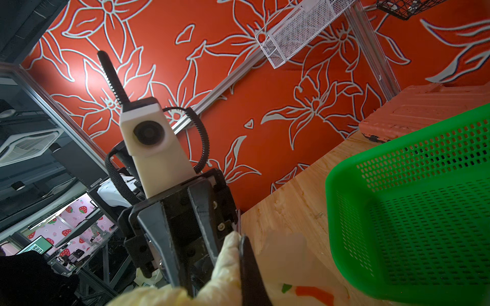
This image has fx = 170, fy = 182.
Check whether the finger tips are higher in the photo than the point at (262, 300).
Yes
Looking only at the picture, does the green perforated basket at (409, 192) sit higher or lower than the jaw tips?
Higher
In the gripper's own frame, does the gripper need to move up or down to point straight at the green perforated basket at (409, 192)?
Down
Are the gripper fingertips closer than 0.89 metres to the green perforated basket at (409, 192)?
Yes
